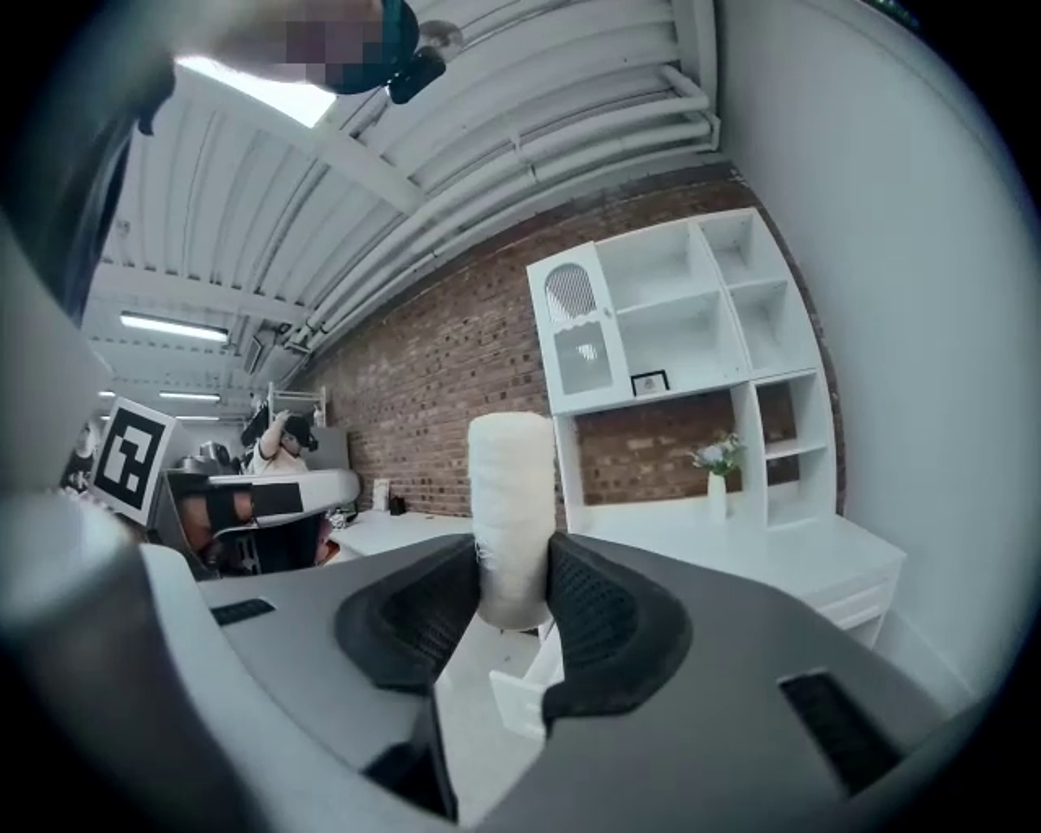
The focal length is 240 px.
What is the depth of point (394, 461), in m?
1.790
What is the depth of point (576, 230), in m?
1.228
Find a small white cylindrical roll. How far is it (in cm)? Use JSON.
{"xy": [509, 508], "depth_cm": 9.7}
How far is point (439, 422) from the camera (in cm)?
158.4
